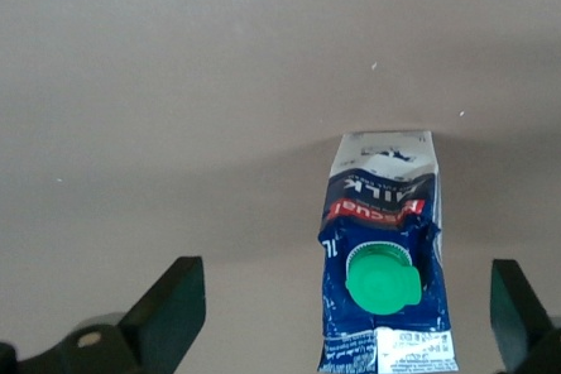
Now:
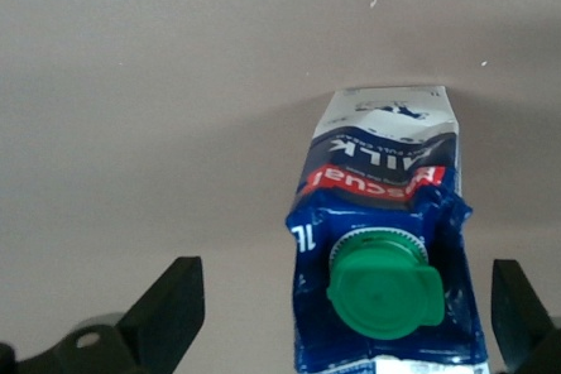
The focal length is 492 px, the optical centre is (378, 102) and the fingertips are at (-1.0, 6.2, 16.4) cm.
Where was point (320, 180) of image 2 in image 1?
[339, 209]
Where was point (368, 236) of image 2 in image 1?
[372, 247]
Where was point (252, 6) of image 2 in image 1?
[277, 68]
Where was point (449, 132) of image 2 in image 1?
[430, 172]
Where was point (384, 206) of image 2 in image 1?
[383, 227]
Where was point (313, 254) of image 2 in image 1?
[336, 259]
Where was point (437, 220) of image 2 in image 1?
[418, 237]
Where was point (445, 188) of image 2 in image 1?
[423, 215]
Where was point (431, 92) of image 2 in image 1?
[419, 138]
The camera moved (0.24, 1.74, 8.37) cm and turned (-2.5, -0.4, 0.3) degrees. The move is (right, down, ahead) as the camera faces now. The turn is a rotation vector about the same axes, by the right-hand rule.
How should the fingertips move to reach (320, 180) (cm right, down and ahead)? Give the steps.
In image 1: (339, 209)
Lens distortion: small
Without the rotation = (339, 209) rotated by (2.5, 0.4, -0.3) degrees = (343, 187)
Disparity in x = 343 − 320 = 23 px
Pixels from centre = 343 − 378 = -35 px
Depth = (focal length × move right − pixels from centre × move ahead) ÷ disparity = (492 × 0.24 − (-35) × 8.37) ÷ 23 = (118.08 − (-292.95)) ÷ 23 = 411.03 ÷ 23 = 17.9 cm
Right of the camera = (x − centre x) × depth ÷ focal length = (320 − 378) × 17.9 ÷ 492 = -2.1 cm
Down from the camera = (y − centre y) × depth ÷ focal length = (180 − 102) × 17.9 ÷ 492 = 2.8 cm
From the fingertips = (right, down, depth) − fingertips = (-2.1, 2.8, 17.9) − (-1.0, 6.2, 16.4) = (-1.1, -3.4, 1.5) cm
Between the fingers? no
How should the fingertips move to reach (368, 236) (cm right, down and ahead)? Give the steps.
In image 1: (372, 247)
Lens distortion: small, but there's too little parallax to triangulate reliably
Depth by eye ≈ 15.0 cm
Right of the camera = (x − centre x) × depth ÷ focal length = (368 − 378) × 15.0 ÷ 492 = -0.3 cm
Down from the camera = (y − centre y) × depth ÷ focal length = (236 − 102) × 15.0 ÷ 492 = 4.1 cm
From the fingertips = (right, down, depth) − fingertips = (-0.3, 4.1, 15.0) − (-1.0, 6.2, 16.4) = (0.7, -2.1, -1.4) cm
Between the fingers? no
